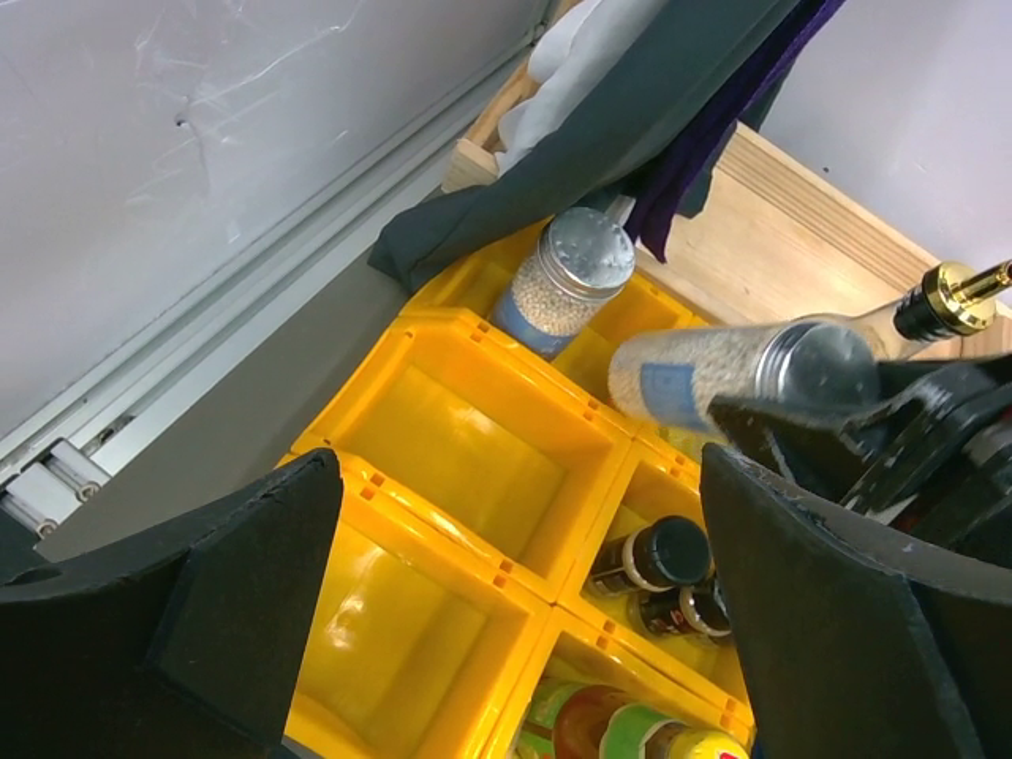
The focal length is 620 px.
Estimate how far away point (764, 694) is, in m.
0.11
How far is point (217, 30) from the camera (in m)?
0.33
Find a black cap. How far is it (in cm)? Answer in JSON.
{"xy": [669, 549], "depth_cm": 35.4}
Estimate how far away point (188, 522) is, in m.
0.10
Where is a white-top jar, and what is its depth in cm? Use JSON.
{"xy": [581, 264], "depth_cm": 35.2}
